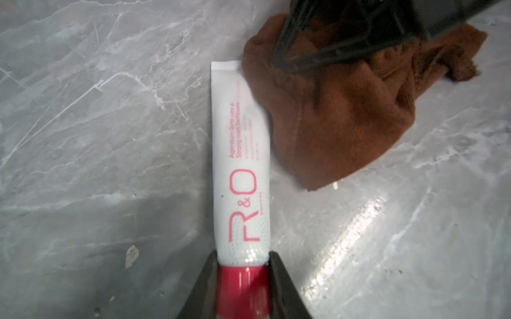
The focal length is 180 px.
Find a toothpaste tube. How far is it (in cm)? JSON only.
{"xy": [240, 120], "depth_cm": 12.6}
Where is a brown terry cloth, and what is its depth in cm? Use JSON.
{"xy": [341, 110], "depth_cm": 11.2}
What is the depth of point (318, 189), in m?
0.116
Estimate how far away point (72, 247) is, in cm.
12.4
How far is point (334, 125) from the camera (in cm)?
11.3
